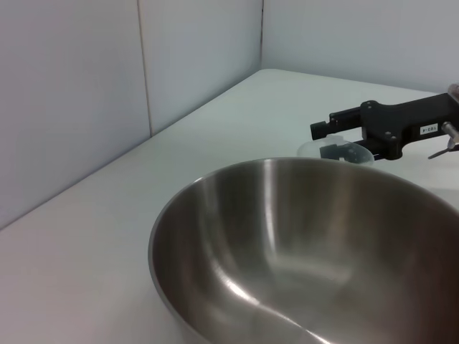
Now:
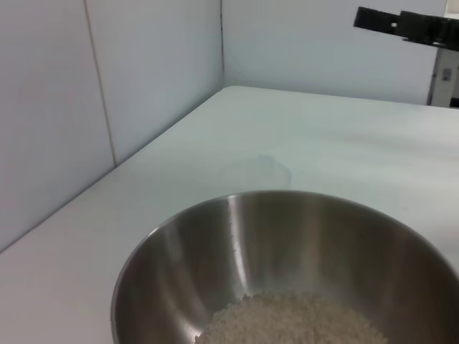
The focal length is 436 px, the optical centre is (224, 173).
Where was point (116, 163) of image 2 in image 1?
[152, 133]
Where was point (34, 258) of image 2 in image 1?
[76, 208]
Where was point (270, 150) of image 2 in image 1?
[302, 130]
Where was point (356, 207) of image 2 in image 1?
[389, 179]
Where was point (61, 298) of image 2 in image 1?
[100, 244]
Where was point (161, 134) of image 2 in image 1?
[196, 109]
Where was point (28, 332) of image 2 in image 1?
[69, 270]
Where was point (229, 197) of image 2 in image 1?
[265, 160]
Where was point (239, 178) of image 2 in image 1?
[271, 153]
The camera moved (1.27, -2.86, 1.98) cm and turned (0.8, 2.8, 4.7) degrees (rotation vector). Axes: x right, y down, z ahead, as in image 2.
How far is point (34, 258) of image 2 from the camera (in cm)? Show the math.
In image 1: (76, 208)
Lens distortion: small
Without the rotation = (76, 208) rotated by (-0.8, -2.8, -4.7) degrees = (55, 228)
Shift in y = 228 − 258 = -30 px
Pixels from centre = 228 − 173 = 55 px
Depth = (focal length × move down − pixels from centre × move ahead) / shift = (436 × (-2.86) − 55 × 1.98) / (-30) = (-1246.96 − 108.9) / (-30) = -1355.86 / (-30) = 45.2 cm
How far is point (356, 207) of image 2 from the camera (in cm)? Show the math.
In image 1: (389, 179)
Lens distortion: small
Without the rotation = (389, 179) rotated by (-0.8, -2.8, -4.7) degrees = (365, 172)
Shift in y = 172 − 207 = -35 px
Pixels from centre = 172 − 173 = -1 px
Depth = (focal length × move down − pixels from centre × move ahead) / shift = (436 × (-2.86) − (-1) × 1.98) / (-35) = (-1246.96 − (-1.98)) / (-35) = -1244.98 / (-35) = 35.6 cm
